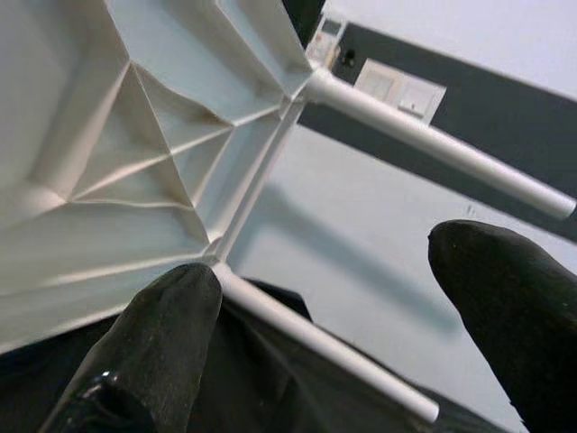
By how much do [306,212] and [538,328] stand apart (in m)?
0.647

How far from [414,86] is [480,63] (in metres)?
0.112

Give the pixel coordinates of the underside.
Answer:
(134, 134)

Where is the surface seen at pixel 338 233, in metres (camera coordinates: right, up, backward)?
(0.094, -0.041, -0.696)

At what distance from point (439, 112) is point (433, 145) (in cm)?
26.4

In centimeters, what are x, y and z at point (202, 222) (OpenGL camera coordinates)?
(-10.2, -1.3, -43.2)

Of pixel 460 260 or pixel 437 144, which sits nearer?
pixel 460 260

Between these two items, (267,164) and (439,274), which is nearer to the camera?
(439,274)

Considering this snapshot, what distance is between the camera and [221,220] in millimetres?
478

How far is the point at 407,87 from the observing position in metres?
0.666

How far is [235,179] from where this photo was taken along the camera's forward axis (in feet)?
1.482

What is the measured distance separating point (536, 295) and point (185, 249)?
407 mm

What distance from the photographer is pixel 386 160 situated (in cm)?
67.2

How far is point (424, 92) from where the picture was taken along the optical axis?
0.660 m

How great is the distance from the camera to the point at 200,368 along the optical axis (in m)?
0.086

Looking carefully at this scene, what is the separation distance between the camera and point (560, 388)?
0.061 metres

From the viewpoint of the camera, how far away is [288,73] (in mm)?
393
